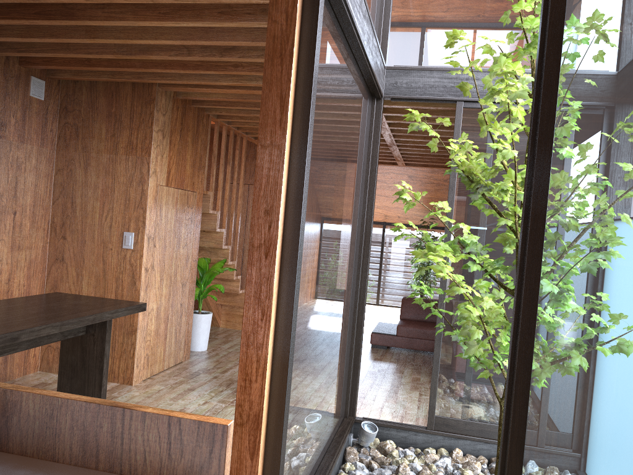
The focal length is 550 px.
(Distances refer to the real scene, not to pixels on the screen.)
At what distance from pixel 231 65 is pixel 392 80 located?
1108 mm

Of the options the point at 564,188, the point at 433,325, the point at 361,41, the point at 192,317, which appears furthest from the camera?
the point at 433,325

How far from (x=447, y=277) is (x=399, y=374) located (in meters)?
3.15

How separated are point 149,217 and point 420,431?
255cm

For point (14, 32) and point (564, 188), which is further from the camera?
point (14, 32)

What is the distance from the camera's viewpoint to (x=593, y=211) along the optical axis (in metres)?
1.66

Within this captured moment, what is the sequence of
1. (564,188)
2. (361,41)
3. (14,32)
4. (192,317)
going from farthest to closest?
(192,317), (14,32), (361,41), (564,188)

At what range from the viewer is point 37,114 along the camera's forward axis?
4109 millimetres

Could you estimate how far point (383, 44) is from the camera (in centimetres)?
383

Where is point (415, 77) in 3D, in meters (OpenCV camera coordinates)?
(0.62, -1.13, 3.79)

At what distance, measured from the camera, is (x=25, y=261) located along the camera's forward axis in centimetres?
412

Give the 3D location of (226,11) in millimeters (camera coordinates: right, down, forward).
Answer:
(-486, -1126, 2693)

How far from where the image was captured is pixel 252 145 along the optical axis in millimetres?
7522

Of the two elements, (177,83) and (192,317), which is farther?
(192,317)

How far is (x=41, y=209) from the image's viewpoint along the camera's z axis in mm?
4235

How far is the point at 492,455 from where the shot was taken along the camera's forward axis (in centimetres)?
370

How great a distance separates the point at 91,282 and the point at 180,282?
79cm

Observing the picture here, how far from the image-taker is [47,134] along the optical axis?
13.9 ft

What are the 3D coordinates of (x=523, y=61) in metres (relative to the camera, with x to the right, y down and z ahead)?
(1.32, -1.20, 3.67)

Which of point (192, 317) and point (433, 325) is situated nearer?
point (192, 317)

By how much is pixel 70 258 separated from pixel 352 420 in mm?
2503

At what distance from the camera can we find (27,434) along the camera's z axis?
3.69 feet

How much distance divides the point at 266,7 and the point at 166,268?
2.56m
